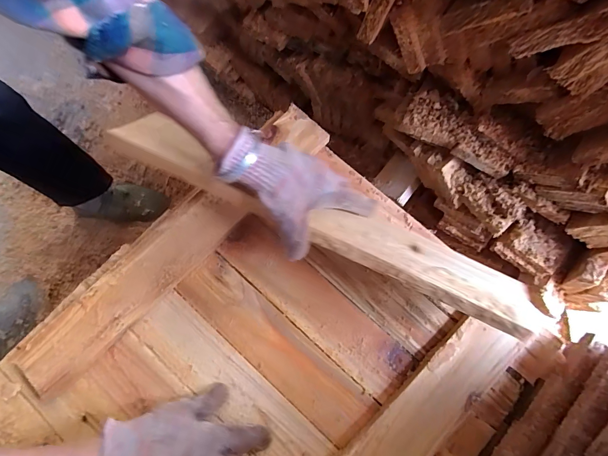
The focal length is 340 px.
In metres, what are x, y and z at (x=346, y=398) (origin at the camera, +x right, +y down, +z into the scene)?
(0.053, 0.214, 0.426)

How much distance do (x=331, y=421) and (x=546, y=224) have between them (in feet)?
1.276

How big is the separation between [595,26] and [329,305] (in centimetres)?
37.2

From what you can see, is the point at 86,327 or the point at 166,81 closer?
the point at 166,81

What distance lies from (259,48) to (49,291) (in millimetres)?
750

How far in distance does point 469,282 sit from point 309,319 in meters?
0.201

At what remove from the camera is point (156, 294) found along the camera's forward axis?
438 millimetres

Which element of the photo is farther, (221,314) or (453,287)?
(221,314)

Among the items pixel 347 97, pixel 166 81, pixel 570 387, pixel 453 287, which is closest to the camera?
pixel 166 81

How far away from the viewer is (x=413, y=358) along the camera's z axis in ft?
1.438

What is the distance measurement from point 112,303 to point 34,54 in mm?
1003

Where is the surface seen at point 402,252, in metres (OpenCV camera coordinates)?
(0.107, 0.026, 0.368)

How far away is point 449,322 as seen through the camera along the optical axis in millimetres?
449

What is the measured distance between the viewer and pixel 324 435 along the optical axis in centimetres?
41.7

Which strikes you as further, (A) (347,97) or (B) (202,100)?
(A) (347,97)

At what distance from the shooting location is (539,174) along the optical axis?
15.57 inches

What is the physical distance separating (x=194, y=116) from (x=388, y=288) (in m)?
0.319

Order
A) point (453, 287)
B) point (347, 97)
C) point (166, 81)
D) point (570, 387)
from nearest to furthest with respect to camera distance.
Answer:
point (166, 81), point (453, 287), point (570, 387), point (347, 97)

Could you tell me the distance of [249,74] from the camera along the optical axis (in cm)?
70.0

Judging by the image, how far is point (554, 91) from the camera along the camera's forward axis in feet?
1.096

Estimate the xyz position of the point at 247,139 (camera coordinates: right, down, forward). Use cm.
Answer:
(-5.4, -8.4, 32.1)

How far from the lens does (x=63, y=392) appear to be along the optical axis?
17.07 inches

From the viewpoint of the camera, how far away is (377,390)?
1.409 feet
